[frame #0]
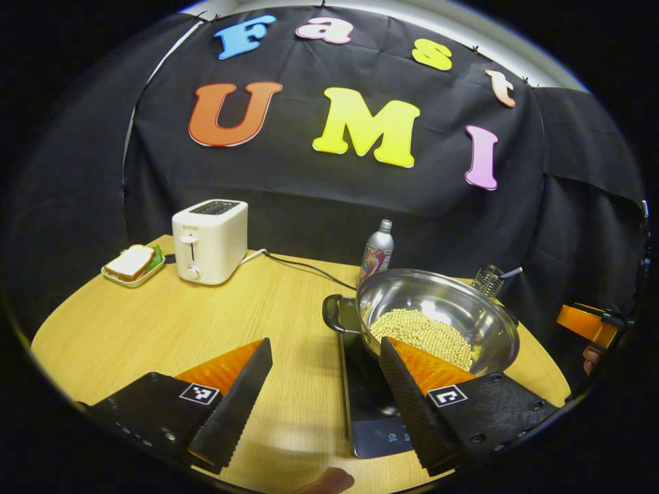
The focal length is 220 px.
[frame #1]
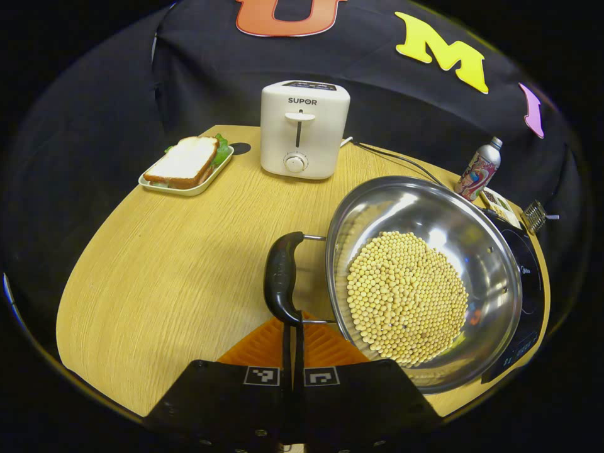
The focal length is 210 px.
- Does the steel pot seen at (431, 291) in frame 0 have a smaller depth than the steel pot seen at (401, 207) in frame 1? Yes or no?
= No.
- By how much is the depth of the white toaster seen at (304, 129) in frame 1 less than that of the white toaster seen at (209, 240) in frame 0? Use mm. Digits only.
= 145
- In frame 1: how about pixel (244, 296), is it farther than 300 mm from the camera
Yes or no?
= No.
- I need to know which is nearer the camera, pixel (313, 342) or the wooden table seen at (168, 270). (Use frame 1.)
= pixel (313, 342)
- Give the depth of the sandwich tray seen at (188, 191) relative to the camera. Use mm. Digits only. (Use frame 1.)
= 235
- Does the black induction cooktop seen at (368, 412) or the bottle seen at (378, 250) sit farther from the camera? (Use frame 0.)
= bottle
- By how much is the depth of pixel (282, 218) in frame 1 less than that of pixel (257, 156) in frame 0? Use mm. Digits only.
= 391
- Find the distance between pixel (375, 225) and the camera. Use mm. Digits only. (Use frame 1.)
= 232
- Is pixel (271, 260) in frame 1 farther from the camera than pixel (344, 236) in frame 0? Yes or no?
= No.
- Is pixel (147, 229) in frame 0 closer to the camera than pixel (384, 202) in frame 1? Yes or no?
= No.
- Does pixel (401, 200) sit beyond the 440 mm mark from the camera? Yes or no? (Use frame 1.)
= No.
